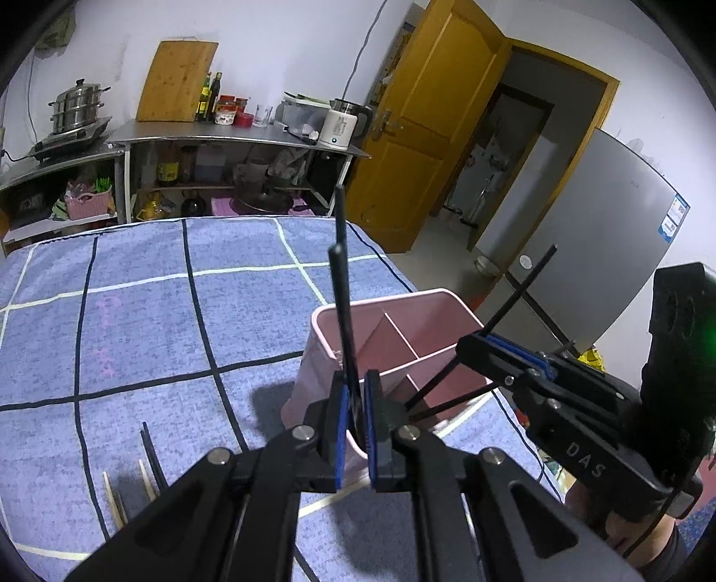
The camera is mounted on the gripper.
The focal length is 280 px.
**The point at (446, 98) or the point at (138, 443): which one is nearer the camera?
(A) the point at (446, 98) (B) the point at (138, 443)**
(B) the point at (138, 443)

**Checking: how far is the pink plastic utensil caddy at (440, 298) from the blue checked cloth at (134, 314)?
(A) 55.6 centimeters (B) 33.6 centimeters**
(B) 33.6 centimeters

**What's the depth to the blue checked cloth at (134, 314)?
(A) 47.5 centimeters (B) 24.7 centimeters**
(B) 24.7 centimeters

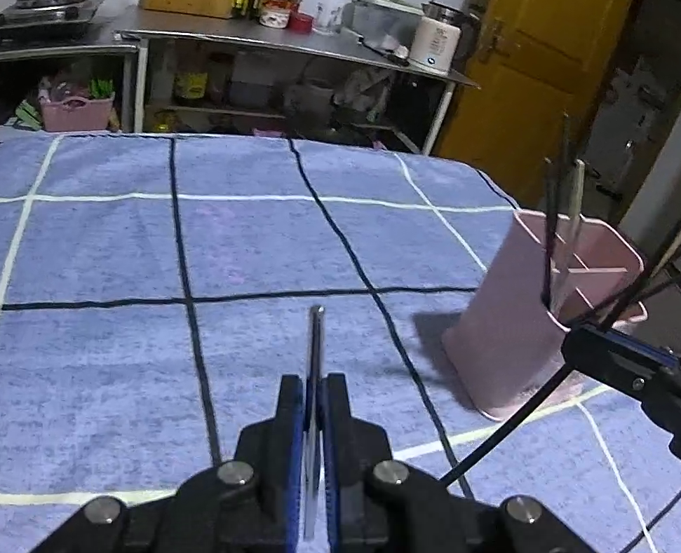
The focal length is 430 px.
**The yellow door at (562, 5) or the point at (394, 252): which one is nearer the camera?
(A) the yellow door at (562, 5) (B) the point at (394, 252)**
(B) the point at (394, 252)

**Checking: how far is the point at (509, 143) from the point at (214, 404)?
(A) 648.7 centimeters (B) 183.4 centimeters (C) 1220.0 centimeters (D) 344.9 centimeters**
(B) 183.4 centimeters

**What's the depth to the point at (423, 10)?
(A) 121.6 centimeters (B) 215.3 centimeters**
(A) 121.6 centimeters

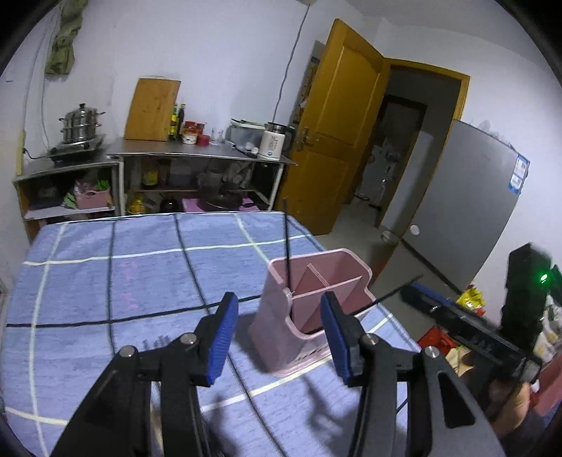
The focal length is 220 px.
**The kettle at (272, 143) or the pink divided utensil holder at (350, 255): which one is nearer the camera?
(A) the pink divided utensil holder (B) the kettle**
(A) the pink divided utensil holder

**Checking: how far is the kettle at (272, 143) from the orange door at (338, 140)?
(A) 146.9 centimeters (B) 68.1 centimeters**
(B) 68.1 centimeters

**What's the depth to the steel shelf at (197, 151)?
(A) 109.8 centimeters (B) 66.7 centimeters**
(A) 109.8 centimeters

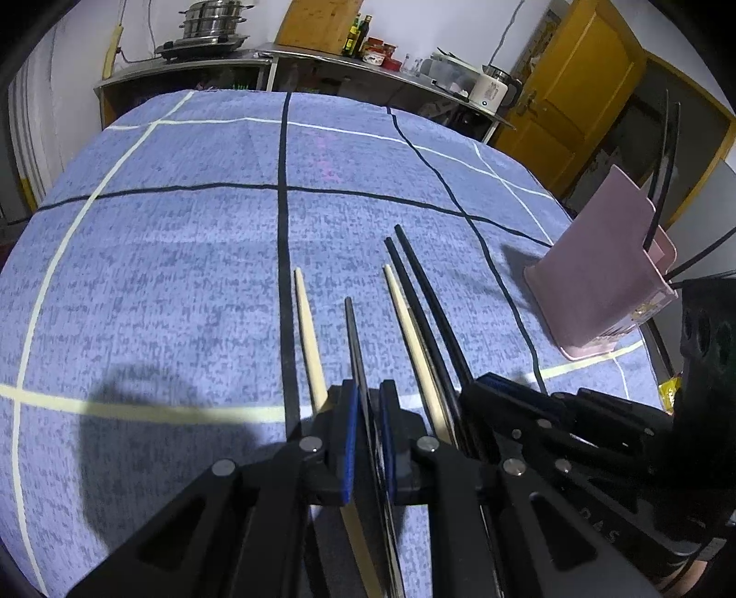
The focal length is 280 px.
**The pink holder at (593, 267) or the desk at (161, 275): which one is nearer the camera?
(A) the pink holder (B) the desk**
(B) the desk

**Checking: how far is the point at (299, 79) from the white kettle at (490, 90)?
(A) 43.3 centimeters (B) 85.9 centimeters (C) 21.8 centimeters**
(B) 85.9 centimeters

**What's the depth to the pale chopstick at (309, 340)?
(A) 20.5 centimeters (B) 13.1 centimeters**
(B) 13.1 centimeters

